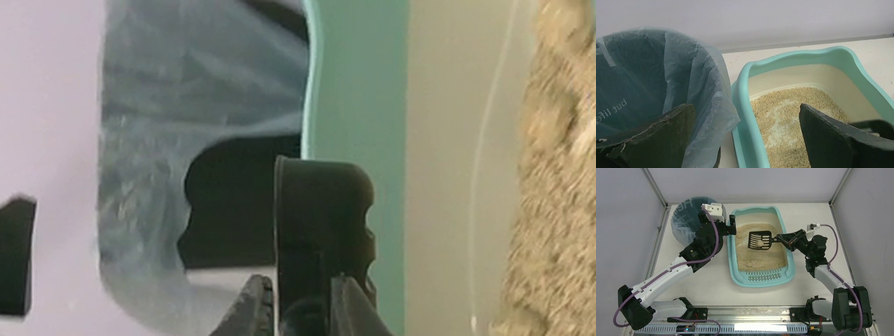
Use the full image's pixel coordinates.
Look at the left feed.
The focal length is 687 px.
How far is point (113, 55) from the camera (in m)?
0.40
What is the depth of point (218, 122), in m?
0.40
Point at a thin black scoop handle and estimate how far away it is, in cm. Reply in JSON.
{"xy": [318, 213], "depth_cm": 17.8}
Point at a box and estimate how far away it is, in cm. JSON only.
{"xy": [364, 9], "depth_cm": 39.5}
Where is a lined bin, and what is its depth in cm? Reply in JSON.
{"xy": [169, 81], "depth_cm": 39.5}
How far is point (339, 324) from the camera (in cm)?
11.3
